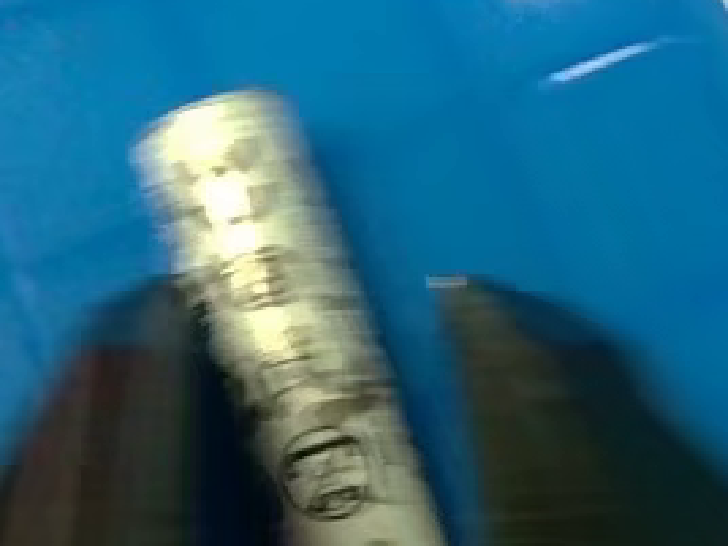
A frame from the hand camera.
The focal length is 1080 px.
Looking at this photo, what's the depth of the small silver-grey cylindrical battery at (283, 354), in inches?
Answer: Roughly 3.8 inches.
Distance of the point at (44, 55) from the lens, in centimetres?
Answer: I'd estimate 10.7 centimetres.
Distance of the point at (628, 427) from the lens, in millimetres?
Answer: That's 79 millimetres.
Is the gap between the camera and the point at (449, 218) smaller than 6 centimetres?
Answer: no
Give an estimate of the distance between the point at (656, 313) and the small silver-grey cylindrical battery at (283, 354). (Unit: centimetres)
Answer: It's about 3.9 centimetres.
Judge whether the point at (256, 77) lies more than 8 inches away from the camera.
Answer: no
